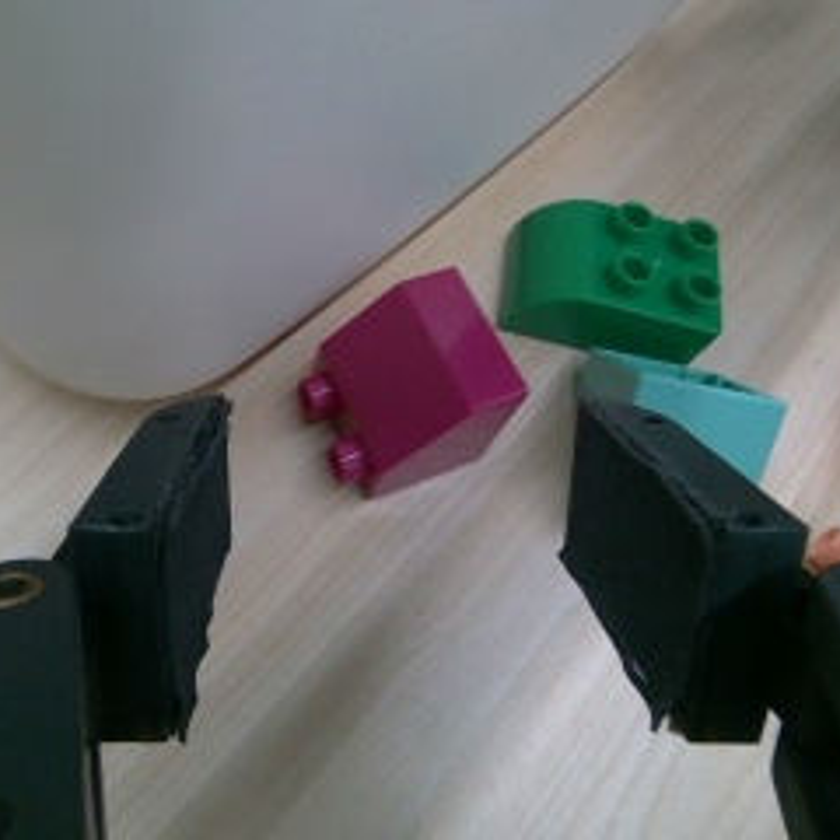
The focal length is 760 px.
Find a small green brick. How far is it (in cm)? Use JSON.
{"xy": [610, 267], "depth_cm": 17.2}
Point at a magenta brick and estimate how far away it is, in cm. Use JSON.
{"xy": [418, 390], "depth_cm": 14.5}
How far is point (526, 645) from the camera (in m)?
0.152
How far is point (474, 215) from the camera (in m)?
0.204
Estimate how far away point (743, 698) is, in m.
0.076
